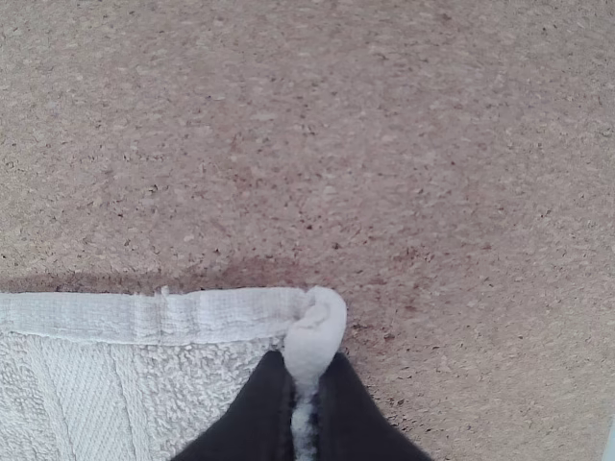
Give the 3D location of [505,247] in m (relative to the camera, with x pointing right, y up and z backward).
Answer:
(0.038, -0.001, -0.100)

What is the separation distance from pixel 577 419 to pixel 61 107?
13.8 centimetres

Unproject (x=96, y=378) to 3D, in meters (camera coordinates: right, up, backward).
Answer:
(-0.047, -0.030, -0.103)

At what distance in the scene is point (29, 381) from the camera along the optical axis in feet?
0.34

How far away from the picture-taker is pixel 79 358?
102mm

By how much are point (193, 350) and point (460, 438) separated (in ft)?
0.20

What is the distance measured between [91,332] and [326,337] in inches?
1.92

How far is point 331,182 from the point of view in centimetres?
9.8

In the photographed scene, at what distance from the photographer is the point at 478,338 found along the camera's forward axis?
0.10 metres

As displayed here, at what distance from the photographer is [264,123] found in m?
0.10

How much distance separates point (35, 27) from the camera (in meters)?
0.09

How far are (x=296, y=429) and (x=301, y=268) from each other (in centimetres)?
3.2

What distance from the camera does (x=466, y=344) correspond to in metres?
0.10

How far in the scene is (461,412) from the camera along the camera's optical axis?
10.7 centimetres

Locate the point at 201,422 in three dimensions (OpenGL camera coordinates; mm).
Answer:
(-24, -38, -105)

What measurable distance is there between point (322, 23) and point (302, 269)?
0.05 meters

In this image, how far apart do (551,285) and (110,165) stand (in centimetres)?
9.4

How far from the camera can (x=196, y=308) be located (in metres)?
0.10
